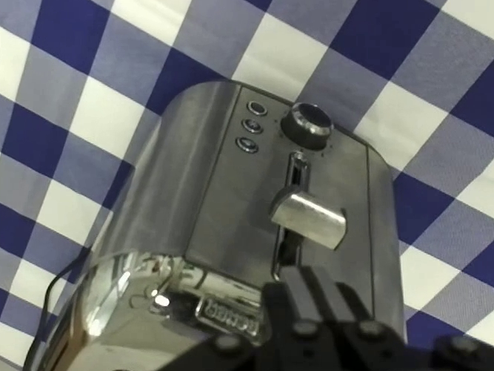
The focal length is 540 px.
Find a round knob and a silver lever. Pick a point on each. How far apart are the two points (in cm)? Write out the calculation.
Round knob: at (307, 126), depth ≈ 28.4 cm
Silver lever: at (309, 219), depth ≈ 21.5 cm
Gap in the image plane ≈ 5.3 cm
Depth gap = 28.4 − 21.5 = 6.9 cm
Straight-line distance = √(gap in the image plane² + depth gap²) = √(5.3² + 6.9²) = 8.7 cm
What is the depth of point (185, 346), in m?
0.210
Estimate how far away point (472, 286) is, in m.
0.380
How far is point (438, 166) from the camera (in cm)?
33.6
